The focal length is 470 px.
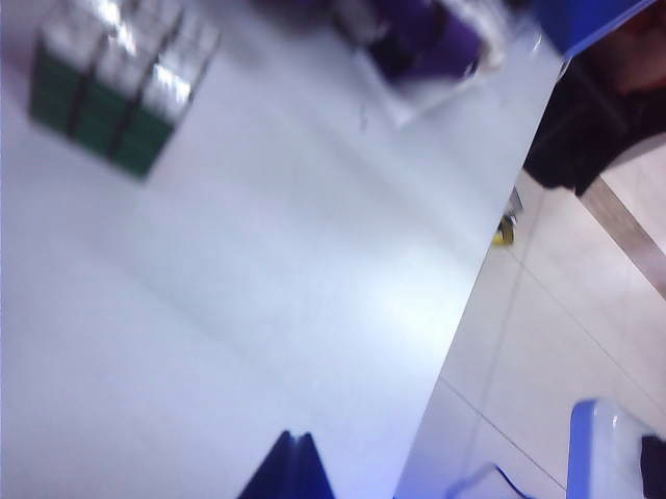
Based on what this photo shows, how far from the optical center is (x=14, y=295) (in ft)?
0.638

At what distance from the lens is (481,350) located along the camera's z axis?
1.378 m

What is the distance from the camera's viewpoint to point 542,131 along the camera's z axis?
1.047 m

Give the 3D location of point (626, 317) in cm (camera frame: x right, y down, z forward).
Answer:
(118.3, 27.7, 197.0)

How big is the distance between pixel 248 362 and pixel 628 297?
2.201m

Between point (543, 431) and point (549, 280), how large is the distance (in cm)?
54.1

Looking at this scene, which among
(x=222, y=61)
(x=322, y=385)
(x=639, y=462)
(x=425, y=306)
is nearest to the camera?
(x=322, y=385)

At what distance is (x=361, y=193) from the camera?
12.91 inches

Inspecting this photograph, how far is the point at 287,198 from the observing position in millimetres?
290

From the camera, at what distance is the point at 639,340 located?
6.456 feet

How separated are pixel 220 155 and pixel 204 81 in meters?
0.047

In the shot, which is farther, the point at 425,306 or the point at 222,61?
the point at 425,306

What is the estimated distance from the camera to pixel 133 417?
0.677 feet

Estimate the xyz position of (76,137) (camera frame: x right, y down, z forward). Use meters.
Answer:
(-0.124, -0.053, 0.222)

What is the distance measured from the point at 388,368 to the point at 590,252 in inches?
76.43

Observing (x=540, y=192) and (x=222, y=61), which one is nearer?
(x=222, y=61)

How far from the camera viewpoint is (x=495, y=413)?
4.373 feet

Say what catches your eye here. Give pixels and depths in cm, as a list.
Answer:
- cube (113, 88): 18.8 cm
